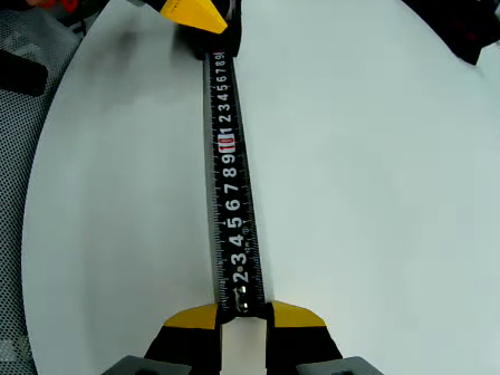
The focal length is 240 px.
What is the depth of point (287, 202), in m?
0.15
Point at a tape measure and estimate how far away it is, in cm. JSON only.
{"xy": [236, 253], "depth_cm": 11.7}
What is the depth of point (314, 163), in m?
0.16
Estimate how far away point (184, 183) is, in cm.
15.2
